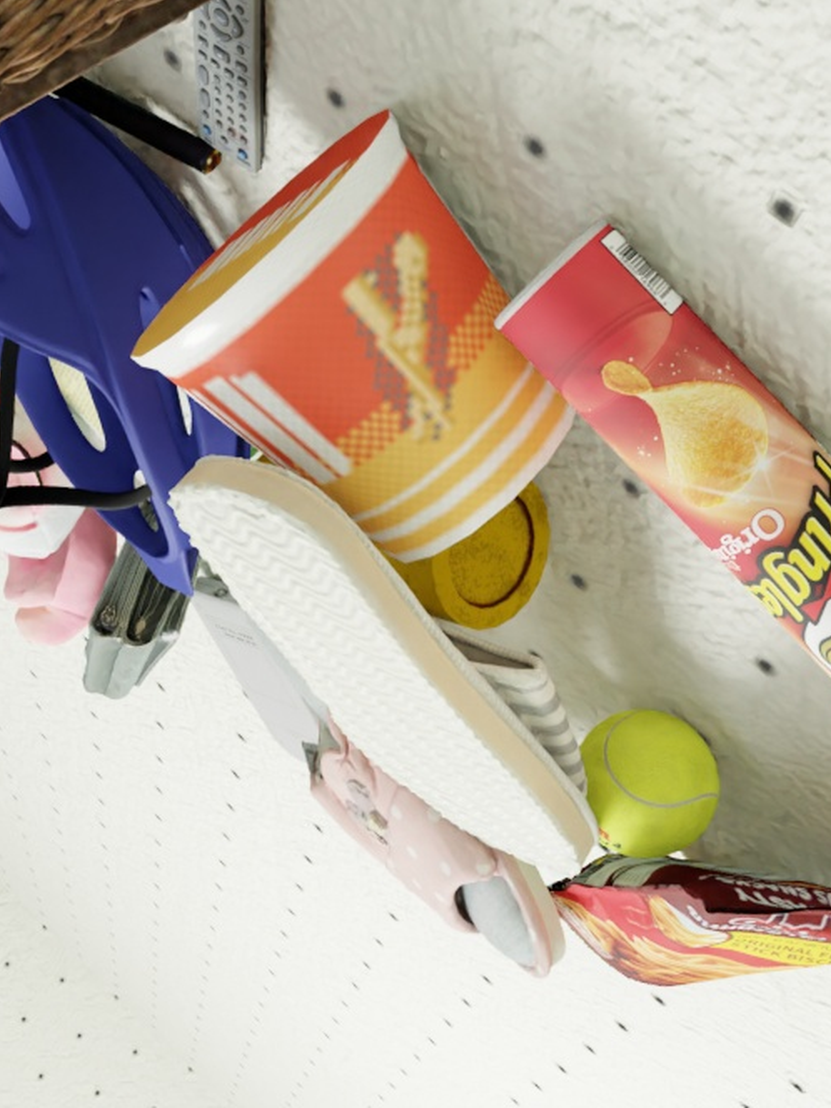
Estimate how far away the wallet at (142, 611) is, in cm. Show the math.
Edges: (141, 556), (88, 691)
True size across the view ≈ 8.9 cm
Size in pixels = √((141 - 88)² + (691 - 556)²) = 145 px
Focal length ≈ 1530 px
Depth = focal length · true size / size in pixels = 1530 · 8.9 / 145 = 93.9 cm
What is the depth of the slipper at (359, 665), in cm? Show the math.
Edges: (207, 459), (557, 877)
True size across the view ≈ 21.5 cm
Size in pixels = √((557 - 207)² + (877 - 459)²) = 545 px
Depth = focal length · true size / size in pixels = 1530 · 21.5 / 545 = 60.4 cm
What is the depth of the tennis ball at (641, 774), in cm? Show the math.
Edges: (649, 709), (649, 858)
True size across the view ≈ 6.6 cm
Size in pixels = 858 - 709 = 149 px
Depth = focal length · true size / size in pixels = 1530 · 6.6 / 149 = 67.8 cm
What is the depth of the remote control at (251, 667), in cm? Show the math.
Edges: (197, 573), (317, 752)
True size across the view ≈ 13.8 cm
Size in pixels = √((317 - 197)² + (752 - 573)²) = 216 px
Depth = focal length · true size / size in pixels = 1530 · 13.8 / 216 = 97.8 cm
